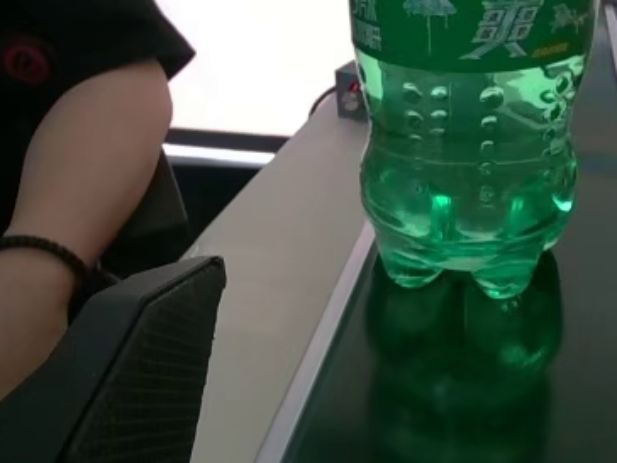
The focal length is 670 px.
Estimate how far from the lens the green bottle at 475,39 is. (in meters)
0.14 m
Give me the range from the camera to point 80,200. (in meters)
0.45 m
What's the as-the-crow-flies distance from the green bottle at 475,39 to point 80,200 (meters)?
0.36 m
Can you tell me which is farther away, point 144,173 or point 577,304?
point 144,173
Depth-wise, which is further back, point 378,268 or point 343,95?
point 343,95
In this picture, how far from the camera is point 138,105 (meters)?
0.51 m
